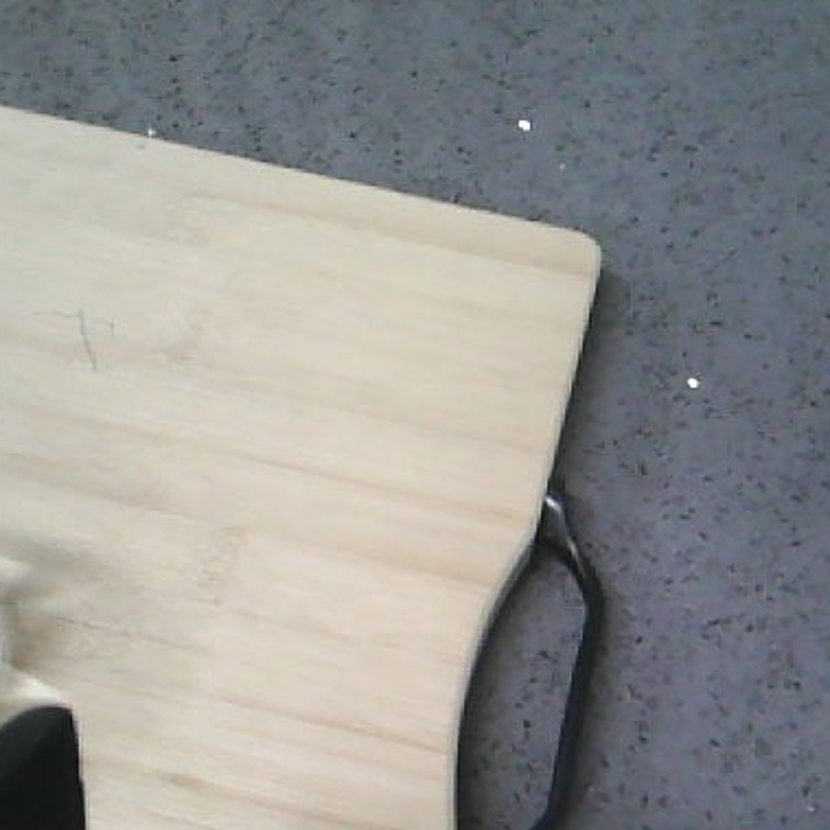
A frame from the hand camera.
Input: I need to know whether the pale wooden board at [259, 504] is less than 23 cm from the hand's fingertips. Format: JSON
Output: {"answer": true}
